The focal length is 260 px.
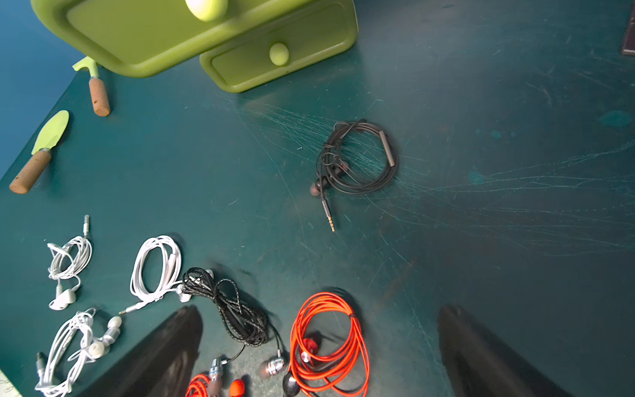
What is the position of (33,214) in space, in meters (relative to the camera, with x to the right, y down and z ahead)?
(-0.478, 0.024, 0.421)

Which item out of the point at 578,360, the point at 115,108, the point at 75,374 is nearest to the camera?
the point at 578,360

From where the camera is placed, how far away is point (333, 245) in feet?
0.830

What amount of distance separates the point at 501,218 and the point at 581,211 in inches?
2.14

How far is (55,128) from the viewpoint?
49.3 cm

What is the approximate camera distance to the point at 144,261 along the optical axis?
12.35 inches

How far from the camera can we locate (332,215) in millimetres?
264

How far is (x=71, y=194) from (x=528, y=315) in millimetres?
599

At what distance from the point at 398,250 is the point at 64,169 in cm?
56.6

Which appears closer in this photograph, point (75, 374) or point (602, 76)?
point (602, 76)

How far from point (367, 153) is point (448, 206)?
3.63 inches

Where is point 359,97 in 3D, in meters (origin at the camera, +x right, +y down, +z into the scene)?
(0.050, -0.115, 0.303)

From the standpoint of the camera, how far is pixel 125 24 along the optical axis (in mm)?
155

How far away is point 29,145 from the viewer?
0.519 meters

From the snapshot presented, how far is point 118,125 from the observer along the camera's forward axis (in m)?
0.437

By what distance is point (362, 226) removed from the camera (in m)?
0.250

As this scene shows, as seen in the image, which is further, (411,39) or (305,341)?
(411,39)

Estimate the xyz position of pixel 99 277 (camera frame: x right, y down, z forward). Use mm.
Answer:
(-279, 93, 328)

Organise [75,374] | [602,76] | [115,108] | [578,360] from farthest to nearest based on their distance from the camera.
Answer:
1. [115,108]
2. [75,374]
3. [602,76]
4. [578,360]

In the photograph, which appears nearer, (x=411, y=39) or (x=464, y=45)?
(x=464, y=45)

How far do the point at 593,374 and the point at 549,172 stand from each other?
0.442 ft

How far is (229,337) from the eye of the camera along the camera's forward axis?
0.253 metres

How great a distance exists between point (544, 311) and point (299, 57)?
33.4 cm
